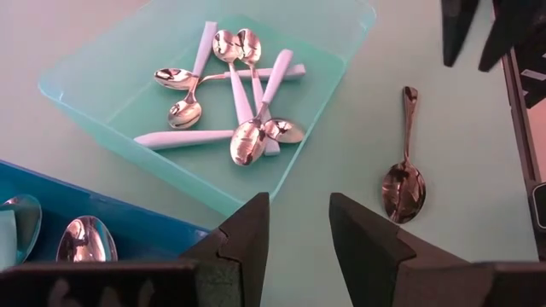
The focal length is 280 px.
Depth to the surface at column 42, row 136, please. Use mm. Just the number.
238
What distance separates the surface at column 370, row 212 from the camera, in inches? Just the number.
3.4
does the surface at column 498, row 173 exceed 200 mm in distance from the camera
yes
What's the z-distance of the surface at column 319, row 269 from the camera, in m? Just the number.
0.209
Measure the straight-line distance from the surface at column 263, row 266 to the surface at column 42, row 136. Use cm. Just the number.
25.5
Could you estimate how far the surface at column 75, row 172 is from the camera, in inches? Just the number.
8.9
